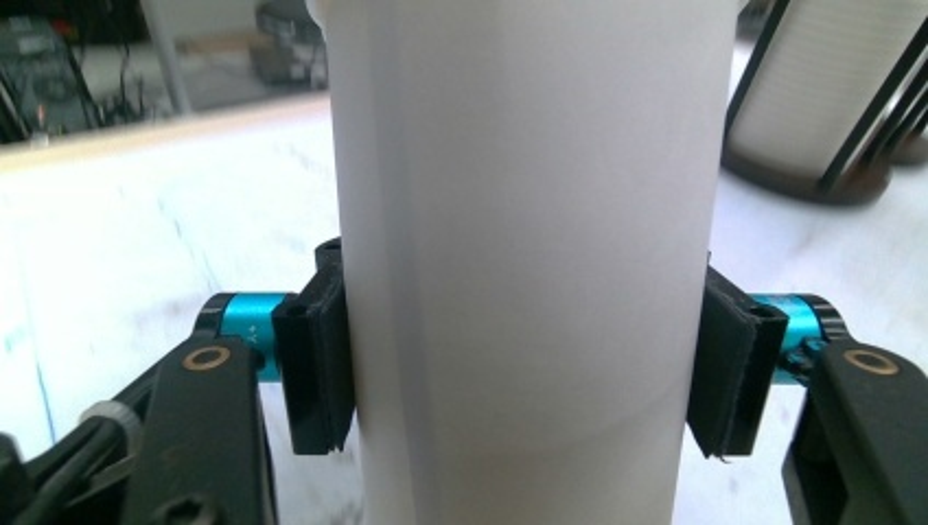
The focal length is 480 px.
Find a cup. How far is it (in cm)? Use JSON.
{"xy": [526, 263], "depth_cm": 6.3}
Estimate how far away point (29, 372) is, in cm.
14.1
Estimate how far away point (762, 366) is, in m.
0.074
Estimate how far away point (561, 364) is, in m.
0.067
